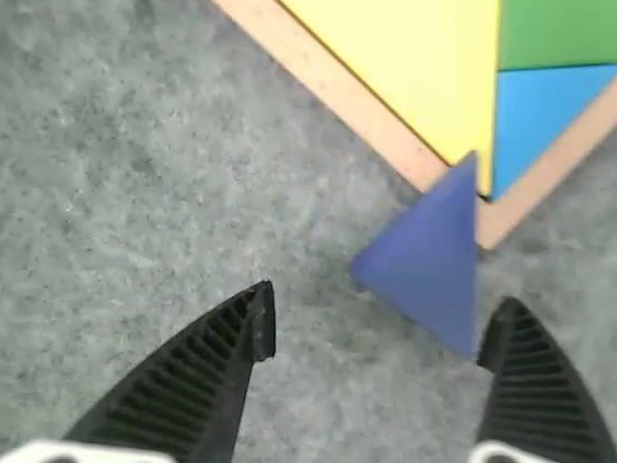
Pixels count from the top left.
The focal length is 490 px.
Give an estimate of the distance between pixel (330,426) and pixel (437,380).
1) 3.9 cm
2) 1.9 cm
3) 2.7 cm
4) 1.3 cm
1
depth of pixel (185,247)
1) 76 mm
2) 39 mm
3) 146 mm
3
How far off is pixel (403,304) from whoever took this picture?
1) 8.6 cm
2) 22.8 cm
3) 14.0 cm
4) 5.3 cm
3
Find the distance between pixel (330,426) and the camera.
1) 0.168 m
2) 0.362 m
1
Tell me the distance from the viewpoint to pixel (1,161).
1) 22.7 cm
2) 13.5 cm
2
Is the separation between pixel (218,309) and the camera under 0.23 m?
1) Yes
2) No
1
